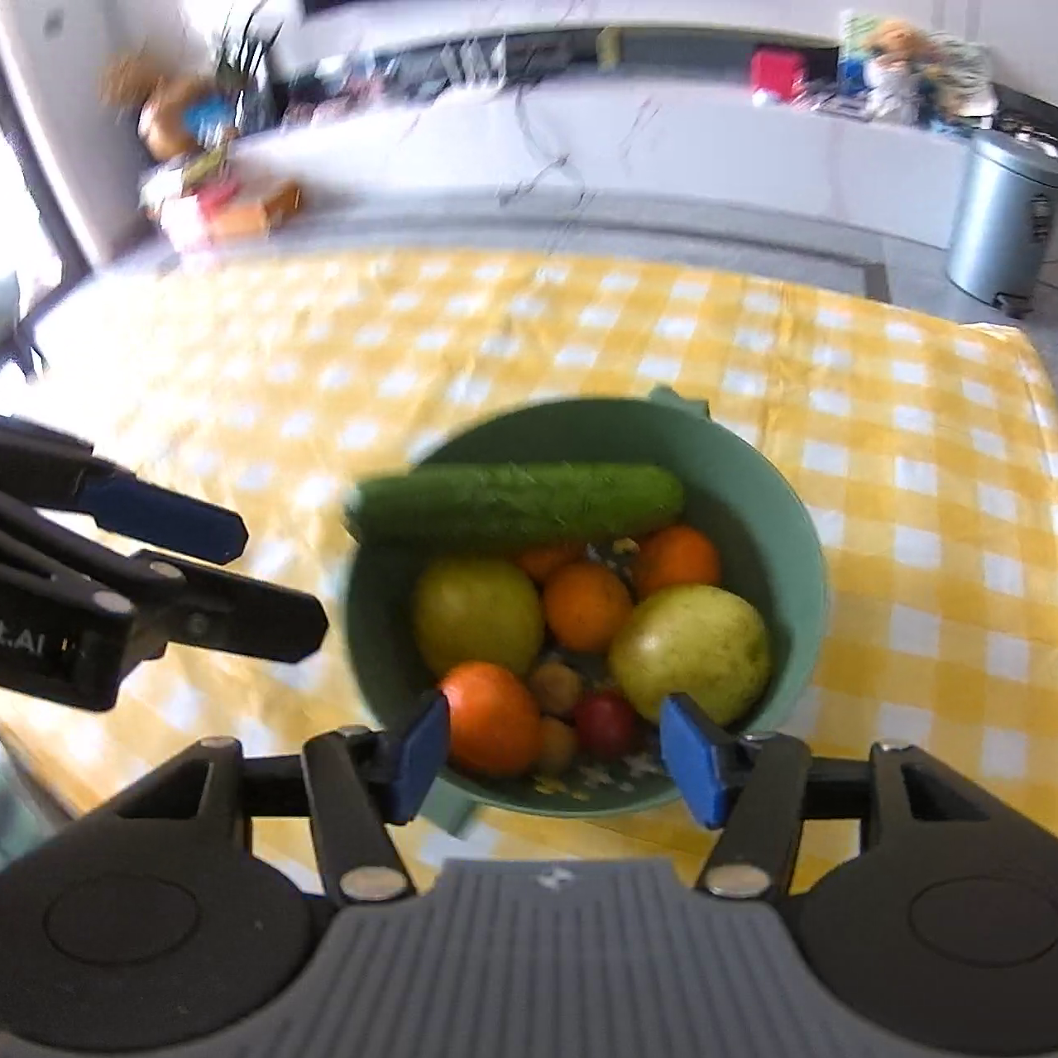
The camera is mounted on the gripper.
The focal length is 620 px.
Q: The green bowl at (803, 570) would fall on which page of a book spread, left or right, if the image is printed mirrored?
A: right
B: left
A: B
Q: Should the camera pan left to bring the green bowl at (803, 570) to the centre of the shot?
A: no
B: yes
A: A
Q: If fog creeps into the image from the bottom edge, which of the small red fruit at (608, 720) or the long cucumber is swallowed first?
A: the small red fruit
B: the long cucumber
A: A
